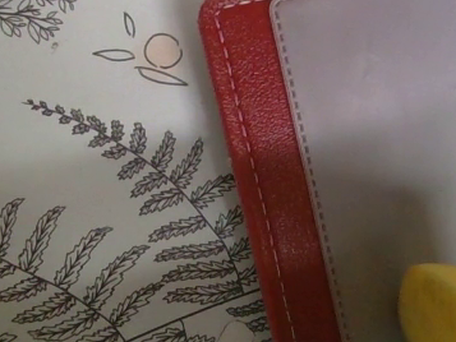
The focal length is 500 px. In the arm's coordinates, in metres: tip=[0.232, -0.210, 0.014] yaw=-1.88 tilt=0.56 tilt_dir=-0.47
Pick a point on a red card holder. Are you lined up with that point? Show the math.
Red card holder: pixel (248, 128)
Spot straight below the gripper: (189, 280)
Error right in the picture: about 0.010 m
Error up in the picture: about 0.030 m
Picture right, in the arm's axes = (cos(yaw), sin(yaw)) = (cos(-1.88), sin(-1.88)) = (-0.304, -0.953)
Picture up, in the arm's axes = (-sin(yaw), cos(yaw)) = (0.953, -0.304)
Move = error right * picture right + error up * picture up = 0.010 * (-0.304, -0.953) + 0.030 * (0.953, -0.304) = (0.026, -0.019) m
Target = tip + move = (0.232, -0.210) + (0.026, -0.019) = (0.258, -0.229) m
Length of the move = sqrt(0.026^2 + (-0.019)^2) = 0.032 m
Lined up (within 0.02 m)? 0.032 >= 0.02, so no
